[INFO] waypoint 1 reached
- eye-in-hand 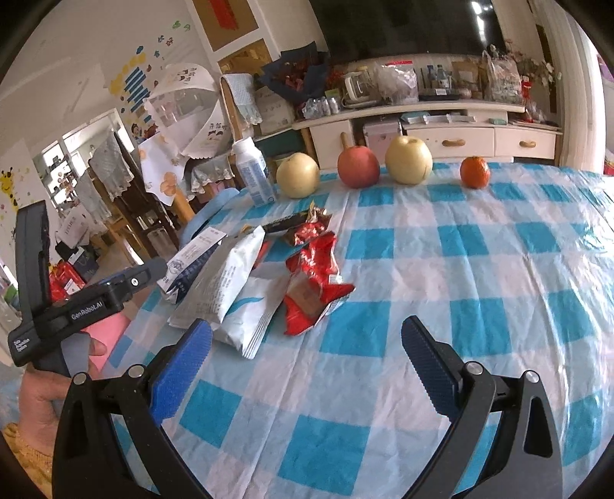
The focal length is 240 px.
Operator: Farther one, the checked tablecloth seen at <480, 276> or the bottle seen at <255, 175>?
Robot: bottle
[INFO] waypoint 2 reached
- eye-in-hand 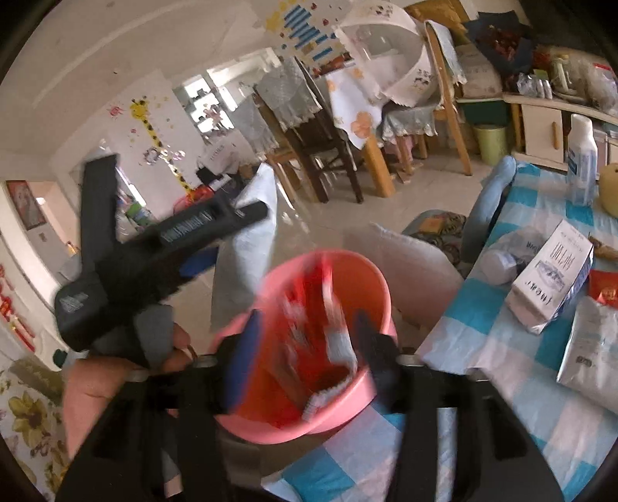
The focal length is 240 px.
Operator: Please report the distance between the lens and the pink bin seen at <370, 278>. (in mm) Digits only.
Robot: 230
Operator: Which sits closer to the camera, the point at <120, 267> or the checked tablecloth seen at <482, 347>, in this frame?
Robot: point at <120, 267>
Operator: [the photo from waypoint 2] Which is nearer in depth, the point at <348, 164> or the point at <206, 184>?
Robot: point at <348, 164>
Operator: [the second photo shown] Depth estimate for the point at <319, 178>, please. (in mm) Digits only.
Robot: 1557
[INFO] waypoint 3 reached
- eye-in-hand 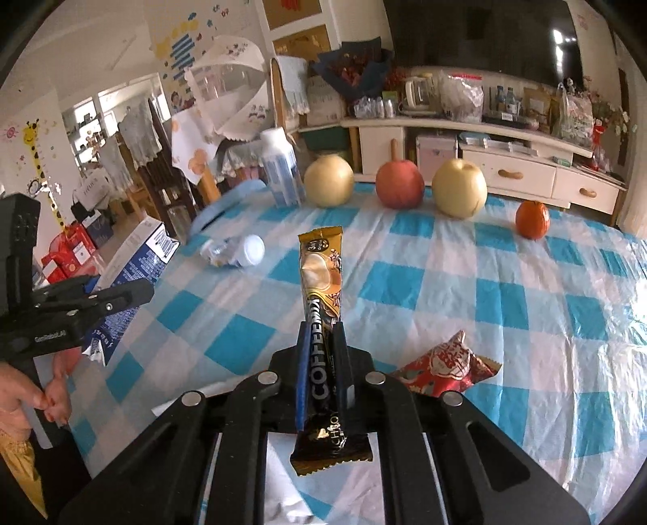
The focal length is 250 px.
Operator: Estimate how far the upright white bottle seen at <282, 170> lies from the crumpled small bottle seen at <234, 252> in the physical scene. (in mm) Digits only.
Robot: 165
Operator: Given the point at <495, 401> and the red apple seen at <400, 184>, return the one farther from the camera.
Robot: red apple seen at <400, 184>
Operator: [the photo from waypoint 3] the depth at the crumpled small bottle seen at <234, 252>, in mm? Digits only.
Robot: 293
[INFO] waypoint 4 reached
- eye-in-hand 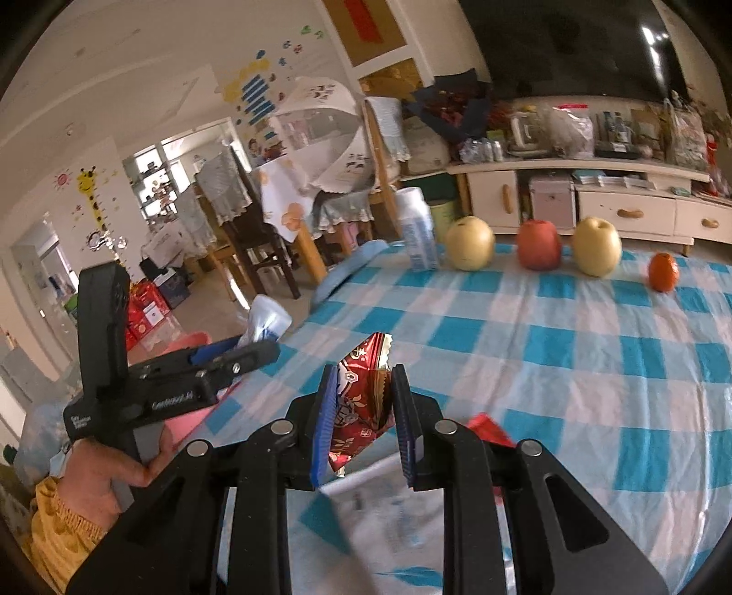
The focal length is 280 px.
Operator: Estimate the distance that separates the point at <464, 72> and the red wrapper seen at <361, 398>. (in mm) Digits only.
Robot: 1691
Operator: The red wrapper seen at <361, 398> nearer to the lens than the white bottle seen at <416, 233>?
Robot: yes
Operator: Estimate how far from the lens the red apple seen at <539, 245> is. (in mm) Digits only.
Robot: 329
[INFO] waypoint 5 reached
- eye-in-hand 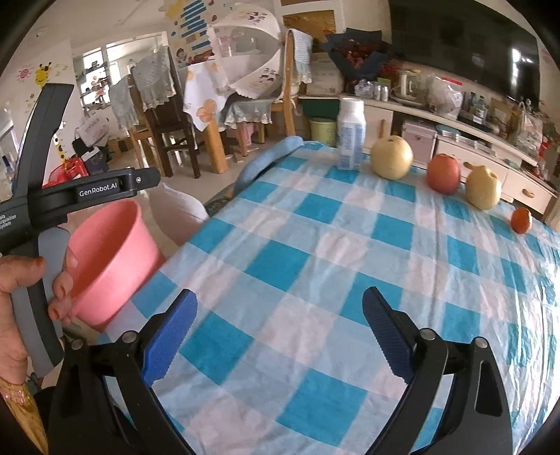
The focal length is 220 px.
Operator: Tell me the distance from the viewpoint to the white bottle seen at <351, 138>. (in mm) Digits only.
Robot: 338
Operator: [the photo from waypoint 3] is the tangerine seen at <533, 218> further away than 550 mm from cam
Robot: no
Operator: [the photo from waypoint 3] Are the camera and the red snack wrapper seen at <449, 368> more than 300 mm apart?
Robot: no
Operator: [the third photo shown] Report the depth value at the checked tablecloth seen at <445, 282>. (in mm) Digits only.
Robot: 225
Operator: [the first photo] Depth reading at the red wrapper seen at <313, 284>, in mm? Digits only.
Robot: 205
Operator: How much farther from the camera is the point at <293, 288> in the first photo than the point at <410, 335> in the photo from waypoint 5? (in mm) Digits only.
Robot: 155
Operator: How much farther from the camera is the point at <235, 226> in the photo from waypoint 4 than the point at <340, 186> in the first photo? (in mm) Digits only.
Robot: 1125
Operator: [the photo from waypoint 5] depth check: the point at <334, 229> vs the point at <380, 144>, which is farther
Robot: point at <380, 144>
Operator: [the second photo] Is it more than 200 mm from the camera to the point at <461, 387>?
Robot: no
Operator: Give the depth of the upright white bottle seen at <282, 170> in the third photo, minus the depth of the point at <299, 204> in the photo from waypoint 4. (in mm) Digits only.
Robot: -966
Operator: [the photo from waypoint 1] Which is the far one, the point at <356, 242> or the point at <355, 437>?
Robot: point at <356, 242>
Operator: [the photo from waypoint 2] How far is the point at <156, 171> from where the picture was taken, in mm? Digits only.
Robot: 2492
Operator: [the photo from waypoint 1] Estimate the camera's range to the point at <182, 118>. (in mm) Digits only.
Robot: 1139
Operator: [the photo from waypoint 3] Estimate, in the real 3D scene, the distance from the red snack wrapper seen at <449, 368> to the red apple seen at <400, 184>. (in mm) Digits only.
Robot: 254
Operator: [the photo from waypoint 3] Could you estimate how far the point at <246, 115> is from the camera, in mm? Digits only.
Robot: 1081
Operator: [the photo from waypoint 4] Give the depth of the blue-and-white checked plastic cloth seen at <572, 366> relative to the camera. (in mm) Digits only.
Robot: 215
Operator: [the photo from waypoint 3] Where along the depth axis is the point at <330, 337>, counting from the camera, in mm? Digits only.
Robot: 111
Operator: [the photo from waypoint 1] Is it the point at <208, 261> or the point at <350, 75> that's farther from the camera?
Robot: point at <350, 75>
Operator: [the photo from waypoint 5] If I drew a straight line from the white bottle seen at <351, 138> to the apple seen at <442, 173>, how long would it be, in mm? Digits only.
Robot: 179
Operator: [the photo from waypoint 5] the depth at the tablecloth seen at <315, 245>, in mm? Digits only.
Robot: 256
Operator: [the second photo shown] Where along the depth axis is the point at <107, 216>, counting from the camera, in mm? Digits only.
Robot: 97
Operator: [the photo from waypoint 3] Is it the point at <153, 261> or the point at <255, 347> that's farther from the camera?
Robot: point at <255, 347>
